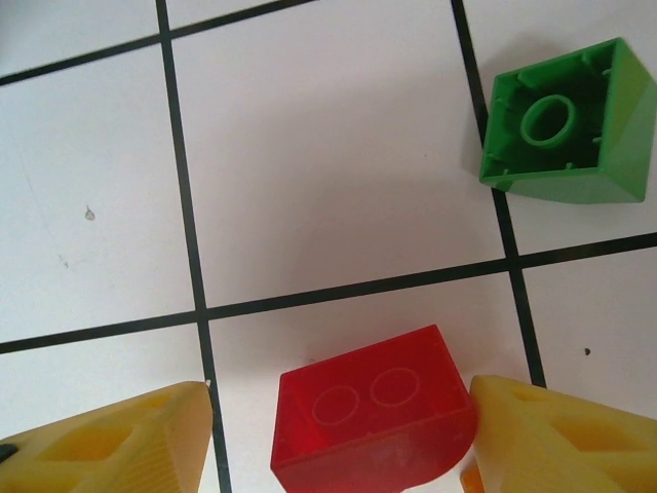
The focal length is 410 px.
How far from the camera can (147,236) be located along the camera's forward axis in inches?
5.49

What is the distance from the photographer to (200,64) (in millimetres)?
141

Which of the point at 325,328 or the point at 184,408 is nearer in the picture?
the point at 184,408

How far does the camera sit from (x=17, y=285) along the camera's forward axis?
146 millimetres

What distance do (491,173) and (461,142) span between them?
1.8 centimetres

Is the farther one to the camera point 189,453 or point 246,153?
point 246,153

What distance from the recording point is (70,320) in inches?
5.59

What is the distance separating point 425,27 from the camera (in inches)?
5.09

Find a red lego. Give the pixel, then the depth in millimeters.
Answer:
[370, 411], 91 millimeters

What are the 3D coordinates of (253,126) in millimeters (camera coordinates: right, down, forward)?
(-25, -42, 136)

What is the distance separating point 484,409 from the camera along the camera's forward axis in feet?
0.274

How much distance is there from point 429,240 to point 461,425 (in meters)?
0.056

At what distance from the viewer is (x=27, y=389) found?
0.143 metres

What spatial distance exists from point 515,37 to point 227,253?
0.114 metres

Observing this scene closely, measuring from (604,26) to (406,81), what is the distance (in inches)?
2.37

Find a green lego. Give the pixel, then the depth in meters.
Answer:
(559,128), 0.108 meters

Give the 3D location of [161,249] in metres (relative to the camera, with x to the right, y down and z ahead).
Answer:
(-0.057, -0.001, 0.138)

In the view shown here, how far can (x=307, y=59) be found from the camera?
135 millimetres

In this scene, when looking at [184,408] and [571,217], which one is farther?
[571,217]
